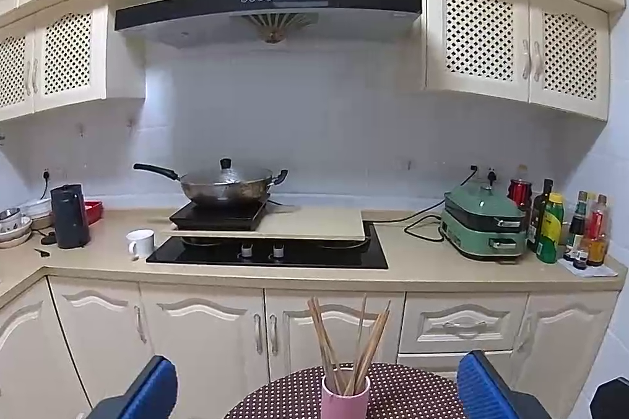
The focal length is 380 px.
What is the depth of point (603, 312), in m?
1.05
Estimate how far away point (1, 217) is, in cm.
121.1
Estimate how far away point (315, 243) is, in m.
1.26
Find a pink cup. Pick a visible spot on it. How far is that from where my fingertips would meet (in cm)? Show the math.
Where the fingertips would meet: at (315, 353), depth ≈ 13.1 cm
Pink cup: at (343, 413), depth ≈ 58.3 cm
Forward = object depth - fingertip depth = 58.3 - 13.1 = 45.2 cm
Right of the fingertips ≈ 4.5 cm
Down from the fingertips ≈ 22.7 cm
Straight-line distance = √(forward² + right² + down²) = √(45.2² + 4.5² + 22.7²) = 50.8 cm
